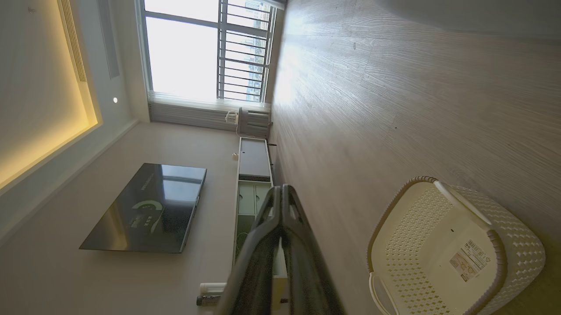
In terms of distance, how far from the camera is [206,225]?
203.1 cm

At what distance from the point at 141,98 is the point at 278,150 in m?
2.635

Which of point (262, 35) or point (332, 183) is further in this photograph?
point (262, 35)

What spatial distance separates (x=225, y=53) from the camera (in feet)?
12.103

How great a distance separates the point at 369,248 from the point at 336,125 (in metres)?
0.750

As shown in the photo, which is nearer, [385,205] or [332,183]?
[385,205]

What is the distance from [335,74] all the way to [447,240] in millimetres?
979

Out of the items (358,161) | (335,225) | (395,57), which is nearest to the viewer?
(395,57)

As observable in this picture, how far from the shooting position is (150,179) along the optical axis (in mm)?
2361

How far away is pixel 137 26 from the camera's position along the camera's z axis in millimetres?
3300

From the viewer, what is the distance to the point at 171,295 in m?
1.489

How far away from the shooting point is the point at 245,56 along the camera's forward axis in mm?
3699

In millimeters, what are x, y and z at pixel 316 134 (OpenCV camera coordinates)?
(249, -151, 1454)

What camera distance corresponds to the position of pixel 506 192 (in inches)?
15.40

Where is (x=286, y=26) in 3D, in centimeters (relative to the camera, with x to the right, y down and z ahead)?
(9.1, -175.5, 287.4)

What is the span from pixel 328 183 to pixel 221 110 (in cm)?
286.0

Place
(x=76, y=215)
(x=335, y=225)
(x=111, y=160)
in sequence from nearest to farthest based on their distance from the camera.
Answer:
(x=335, y=225)
(x=76, y=215)
(x=111, y=160)

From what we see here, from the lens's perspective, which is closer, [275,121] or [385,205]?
[385,205]

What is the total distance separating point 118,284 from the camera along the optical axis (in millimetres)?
1496

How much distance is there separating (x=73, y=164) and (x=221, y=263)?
2.281 meters

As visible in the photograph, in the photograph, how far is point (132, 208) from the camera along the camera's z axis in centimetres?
198.6

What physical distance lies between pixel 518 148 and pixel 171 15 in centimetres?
449.2

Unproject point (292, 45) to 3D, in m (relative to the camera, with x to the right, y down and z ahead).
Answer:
(0.142, -1.274, 2.445)
